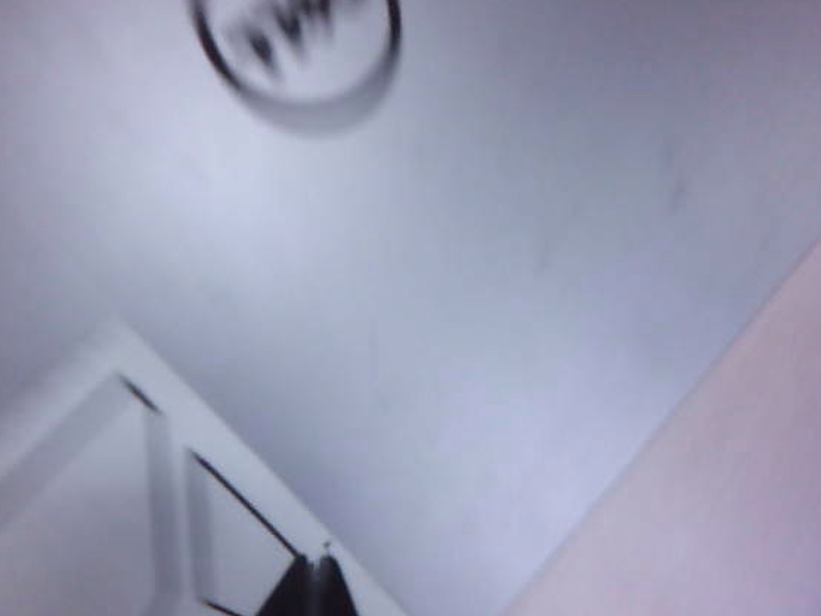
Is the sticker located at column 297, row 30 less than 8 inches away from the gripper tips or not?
Yep.
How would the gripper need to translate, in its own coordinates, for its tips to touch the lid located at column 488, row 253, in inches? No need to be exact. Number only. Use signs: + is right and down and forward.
(1, -1, 2)
